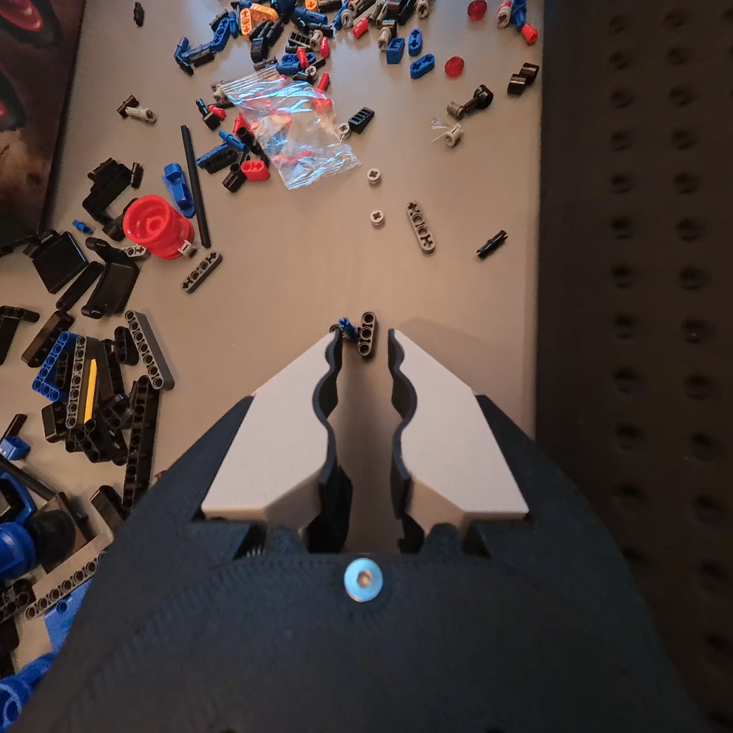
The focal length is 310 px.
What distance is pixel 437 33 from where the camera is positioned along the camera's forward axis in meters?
0.19

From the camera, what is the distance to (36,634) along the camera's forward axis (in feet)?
0.54

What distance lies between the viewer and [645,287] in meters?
0.12

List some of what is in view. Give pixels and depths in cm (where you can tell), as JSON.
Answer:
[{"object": "counter", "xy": [301, 277], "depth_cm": 17.6}, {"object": "small blue pin", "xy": [348, 327]}, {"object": "red wheel hub", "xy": [158, 226], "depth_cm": 18.7}]

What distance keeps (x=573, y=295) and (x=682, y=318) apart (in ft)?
0.12

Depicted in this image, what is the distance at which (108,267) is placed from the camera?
0.647ft

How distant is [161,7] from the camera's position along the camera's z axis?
0.786ft

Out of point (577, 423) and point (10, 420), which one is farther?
point (10, 420)

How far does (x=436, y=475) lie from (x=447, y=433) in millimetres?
14

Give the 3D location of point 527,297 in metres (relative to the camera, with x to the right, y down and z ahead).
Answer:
(0.079, -0.034, 0.152)

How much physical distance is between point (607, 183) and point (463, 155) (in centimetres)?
7.3

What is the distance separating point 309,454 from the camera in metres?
0.07

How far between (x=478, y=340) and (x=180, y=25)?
32.3 centimetres

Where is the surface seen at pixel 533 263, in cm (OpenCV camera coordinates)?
(8.4, -5.1, 15.4)

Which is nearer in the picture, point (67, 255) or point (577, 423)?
point (577, 423)

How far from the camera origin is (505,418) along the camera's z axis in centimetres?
8.5

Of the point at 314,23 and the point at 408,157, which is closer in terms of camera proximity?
the point at 408,157

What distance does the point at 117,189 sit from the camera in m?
0.21
